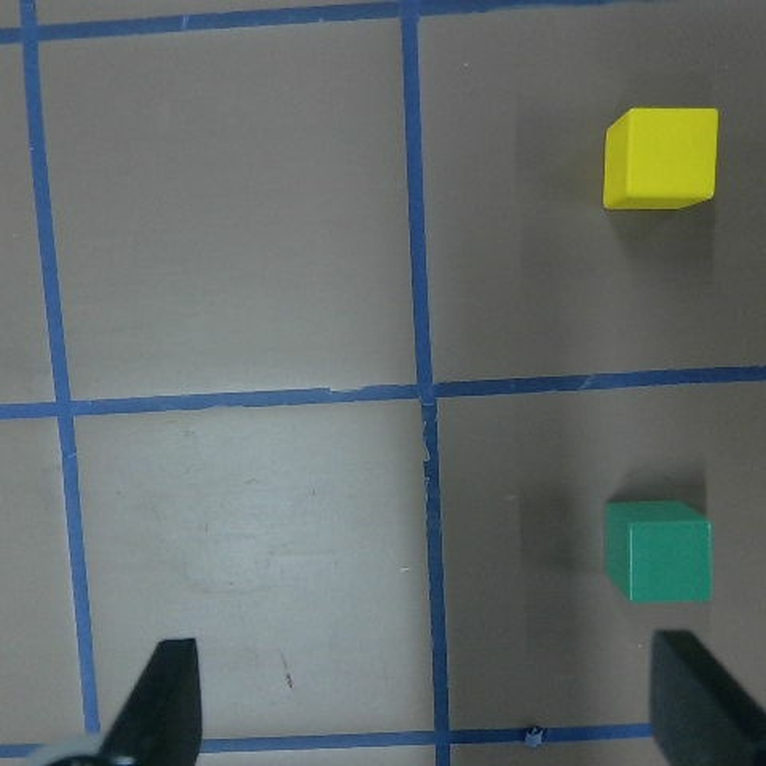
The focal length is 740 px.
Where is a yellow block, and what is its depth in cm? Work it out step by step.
Pixel: (661, 157)
Opposite edges: (604, 158), (717, 158)
Span in pixels = 717 - 604 = 113 px
True span ≈ 6.4 cm
Depth = focal length * true span / span in pixels = 740 * 6.4 / 113 = 41.9 cm
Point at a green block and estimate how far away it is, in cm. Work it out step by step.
Pixel: (659, 551)
Opposite edges: (605, 551), (712, 551)
Span in pixels = 712 - 605 = 107 px
True span ≈ 6.3 cm
Depth = focal length * true span / span in pixels = 740 * 6.3 / 107 = 43.6 cm
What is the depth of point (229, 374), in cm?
48.3
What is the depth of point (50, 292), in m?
0.481
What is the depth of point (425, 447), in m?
0.485
